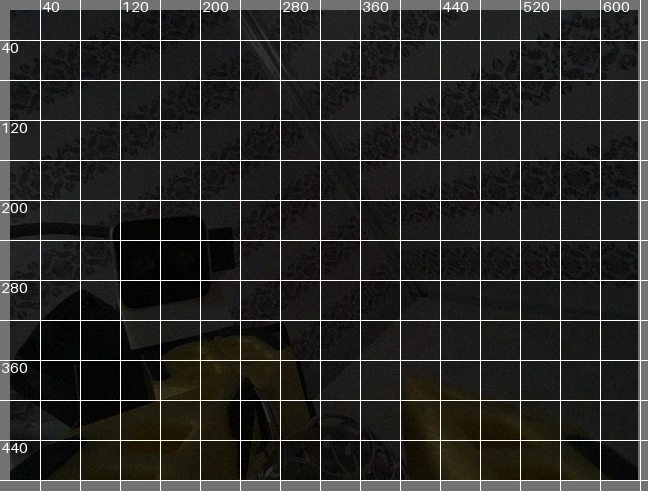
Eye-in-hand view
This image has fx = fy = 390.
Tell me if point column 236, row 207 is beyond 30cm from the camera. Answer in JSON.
{"result": true}
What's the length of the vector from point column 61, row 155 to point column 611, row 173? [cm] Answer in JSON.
{"result_cm": 80}
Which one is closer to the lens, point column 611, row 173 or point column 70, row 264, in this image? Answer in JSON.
{"result": "point column 611, row 173"}
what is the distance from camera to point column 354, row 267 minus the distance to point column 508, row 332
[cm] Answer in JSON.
{"result_cm": 26}
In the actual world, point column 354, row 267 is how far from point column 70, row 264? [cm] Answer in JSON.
{"result_cm": 55}
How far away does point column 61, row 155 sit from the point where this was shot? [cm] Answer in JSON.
{"result_cm": 65}
